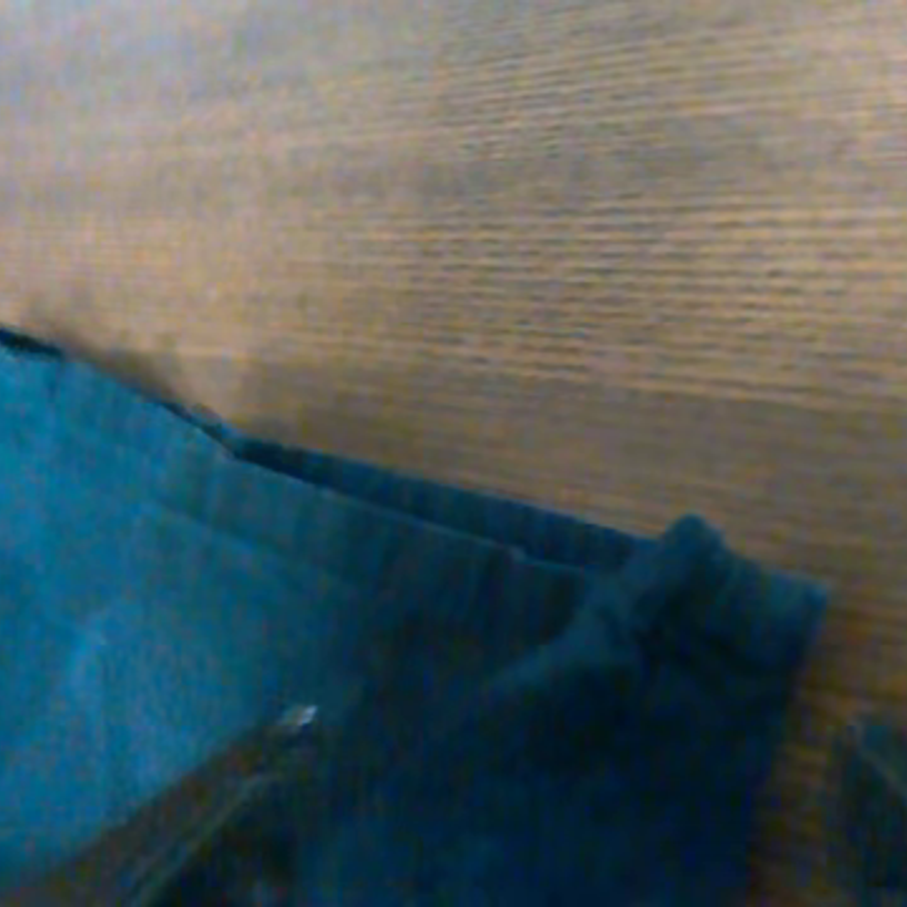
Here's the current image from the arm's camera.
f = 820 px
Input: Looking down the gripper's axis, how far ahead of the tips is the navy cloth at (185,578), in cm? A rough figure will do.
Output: 7 cm
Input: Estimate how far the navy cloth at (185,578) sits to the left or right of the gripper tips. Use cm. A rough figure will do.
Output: 8 cm left
